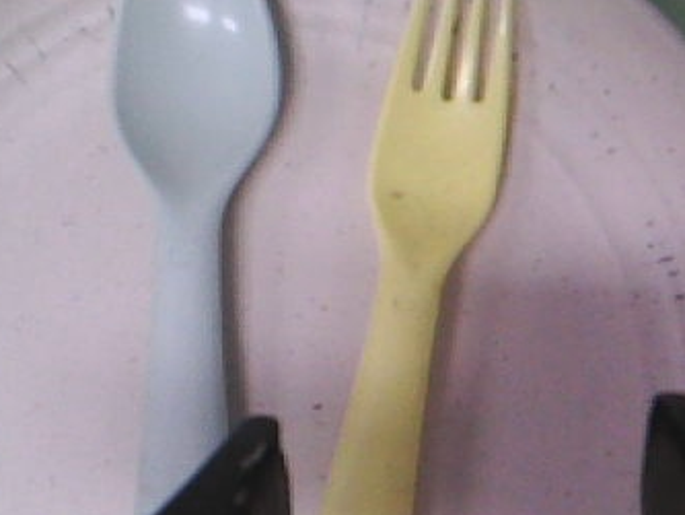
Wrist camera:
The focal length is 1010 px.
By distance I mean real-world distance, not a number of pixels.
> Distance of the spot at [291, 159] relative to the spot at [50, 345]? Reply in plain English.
The distance from the spot at [50, 345] to the spot at [291, 159] is 2 in.
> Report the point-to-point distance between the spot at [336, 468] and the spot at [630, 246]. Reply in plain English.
Between the spot at [336, 468] and the spot at [630, 246], the distance is 3 in.
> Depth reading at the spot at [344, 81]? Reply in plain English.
The distance between the lens and the spot at [344, 81] is 8 in.
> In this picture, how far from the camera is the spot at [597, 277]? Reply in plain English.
In this image, the depth of the spot at [597, 277] is roughly 8 in.
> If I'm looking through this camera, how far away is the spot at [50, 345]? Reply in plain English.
The camera sees the spot at [50, 345] at a depth of 8 in.
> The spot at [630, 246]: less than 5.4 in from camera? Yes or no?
No.
